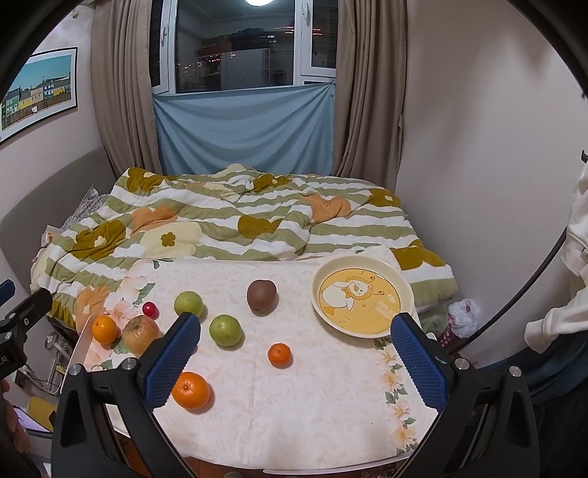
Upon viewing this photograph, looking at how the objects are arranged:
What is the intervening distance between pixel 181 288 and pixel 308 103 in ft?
4.644

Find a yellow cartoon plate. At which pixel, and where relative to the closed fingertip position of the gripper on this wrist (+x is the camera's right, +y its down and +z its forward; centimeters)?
(361, 296), offset (12.9, 5.1, 28.8)

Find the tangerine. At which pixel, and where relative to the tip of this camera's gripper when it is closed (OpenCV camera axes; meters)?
(279, 355), offset (-0.022, 0.115, 0.175)

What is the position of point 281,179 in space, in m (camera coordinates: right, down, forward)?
(-0.075, -0.413, 1.267)

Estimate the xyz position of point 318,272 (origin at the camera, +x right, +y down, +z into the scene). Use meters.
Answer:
(0.047, 0.041, 0.432)

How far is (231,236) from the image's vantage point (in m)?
0.857

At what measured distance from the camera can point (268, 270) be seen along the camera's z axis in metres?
0.476

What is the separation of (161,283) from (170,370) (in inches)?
17.17

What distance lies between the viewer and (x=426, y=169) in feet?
3.241

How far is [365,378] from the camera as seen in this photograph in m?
0.296

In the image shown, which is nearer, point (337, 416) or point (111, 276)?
point (337, 416)

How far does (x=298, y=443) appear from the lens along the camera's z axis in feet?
0.719

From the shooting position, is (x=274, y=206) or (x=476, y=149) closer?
(x=476, y=149)

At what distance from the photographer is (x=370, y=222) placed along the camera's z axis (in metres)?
0.950

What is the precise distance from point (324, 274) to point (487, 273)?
67.4 cm

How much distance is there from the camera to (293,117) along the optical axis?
135.0 cm

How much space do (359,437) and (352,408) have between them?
4.8 cm

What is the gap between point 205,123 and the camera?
1.324 meters

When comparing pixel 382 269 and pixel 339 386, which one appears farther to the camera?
pixel 382 269
